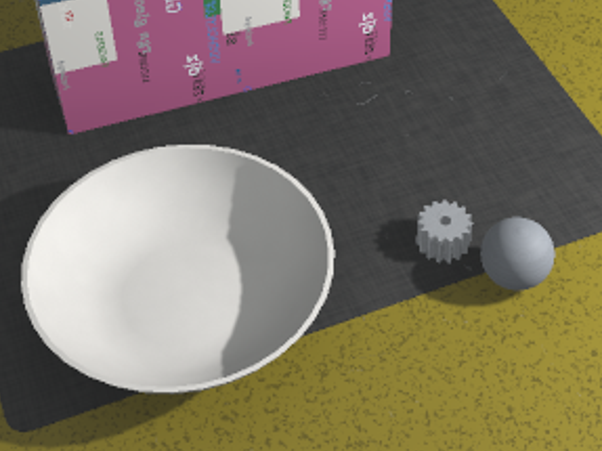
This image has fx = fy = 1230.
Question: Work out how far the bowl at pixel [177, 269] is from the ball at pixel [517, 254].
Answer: 18.8cm

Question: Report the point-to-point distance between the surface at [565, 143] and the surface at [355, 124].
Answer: 13.0cm

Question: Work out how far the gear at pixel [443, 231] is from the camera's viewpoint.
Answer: 68.4cm

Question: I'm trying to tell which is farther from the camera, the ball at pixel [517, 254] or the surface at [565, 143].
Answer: the surface at [565, 143]

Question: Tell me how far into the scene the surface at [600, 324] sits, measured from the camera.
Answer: 66.6cm

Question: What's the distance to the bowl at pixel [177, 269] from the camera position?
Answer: 69.1cm

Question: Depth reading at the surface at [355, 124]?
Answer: 76.6cm

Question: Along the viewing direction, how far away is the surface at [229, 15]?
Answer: 73.4cm

